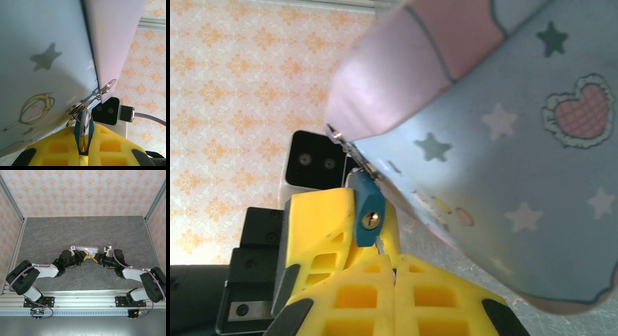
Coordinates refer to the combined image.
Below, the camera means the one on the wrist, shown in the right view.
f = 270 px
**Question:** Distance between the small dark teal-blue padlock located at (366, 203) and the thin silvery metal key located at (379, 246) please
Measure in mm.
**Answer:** approx. 23mm

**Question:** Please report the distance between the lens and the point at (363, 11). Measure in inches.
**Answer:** approx. 29.7in

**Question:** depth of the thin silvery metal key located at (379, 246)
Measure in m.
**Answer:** approx. 0.120m

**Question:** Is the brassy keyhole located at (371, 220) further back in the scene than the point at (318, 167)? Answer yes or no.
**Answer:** no

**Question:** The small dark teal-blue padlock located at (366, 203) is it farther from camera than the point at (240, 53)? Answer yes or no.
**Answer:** no

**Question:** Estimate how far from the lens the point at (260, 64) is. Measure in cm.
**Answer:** approx. 69.3cm

